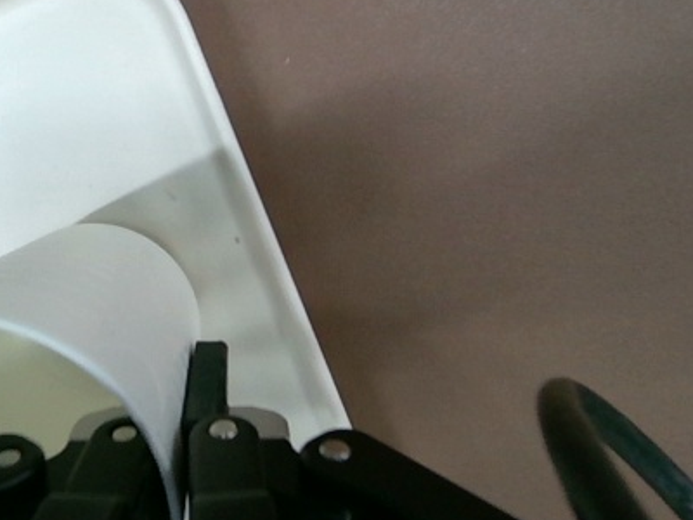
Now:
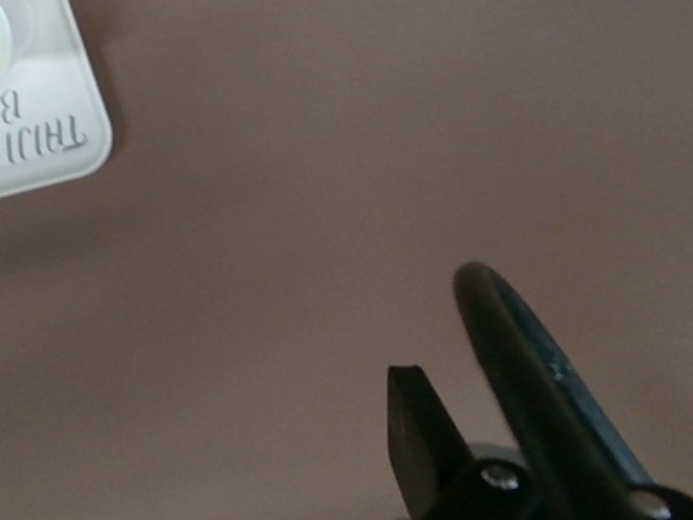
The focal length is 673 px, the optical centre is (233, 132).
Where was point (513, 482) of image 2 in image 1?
on the gripper
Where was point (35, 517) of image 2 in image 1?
out of view
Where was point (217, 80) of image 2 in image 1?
[668, 429]
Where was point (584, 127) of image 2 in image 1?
out of view
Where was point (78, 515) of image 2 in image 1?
out of view
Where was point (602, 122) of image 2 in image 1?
out of view
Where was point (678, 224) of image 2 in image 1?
out of view
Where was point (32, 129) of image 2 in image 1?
out of view
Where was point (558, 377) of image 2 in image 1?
on the gripper
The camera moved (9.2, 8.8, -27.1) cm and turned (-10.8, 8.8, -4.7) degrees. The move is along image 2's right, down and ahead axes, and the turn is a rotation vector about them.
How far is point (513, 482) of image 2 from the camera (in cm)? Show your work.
Same point in image 1: it moves with the camera, so can't triangulate
Estimated depth ≈ 10.1 cm
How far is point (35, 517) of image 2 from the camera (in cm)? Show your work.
Same point in image 1: out of view, so can't triangulate
Estimated depth ≈ 60.2 cm
